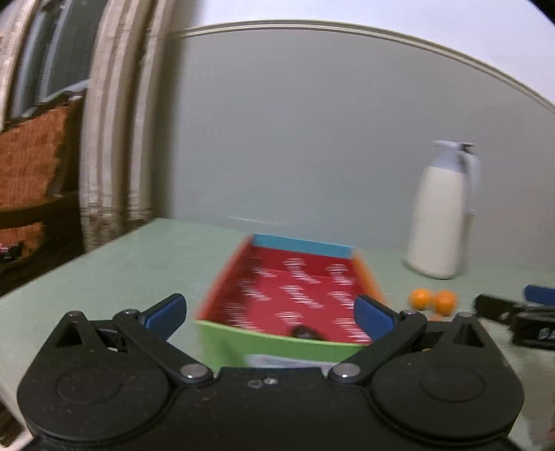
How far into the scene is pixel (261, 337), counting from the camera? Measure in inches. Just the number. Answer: 6.8
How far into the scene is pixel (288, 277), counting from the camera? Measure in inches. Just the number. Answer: 15.5
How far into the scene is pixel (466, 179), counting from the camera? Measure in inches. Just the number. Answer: 14.2
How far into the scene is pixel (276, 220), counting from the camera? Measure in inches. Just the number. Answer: 24.8
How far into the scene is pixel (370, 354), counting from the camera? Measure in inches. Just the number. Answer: 2.6
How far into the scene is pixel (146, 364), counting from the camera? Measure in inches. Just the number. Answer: 2.3
